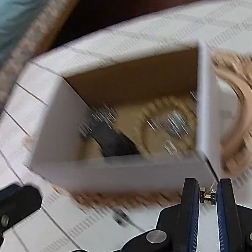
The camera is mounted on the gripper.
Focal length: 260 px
What is the depth value of the spot at pixel (242,215) in metres? Answer: 0.081 m
Report the depth value at the spot at pixel (13,14). [metres] Answer: 0.650 m
What depth would a depth sensor at the camera report for the spot at pixel (147,196) in metres? Answer: 0.244 m
Which is closer to where the photo was taken from, the spot at pixel (94,106) or the spot at pixel (185,157)? Answer: the spot at pixel (185,157)
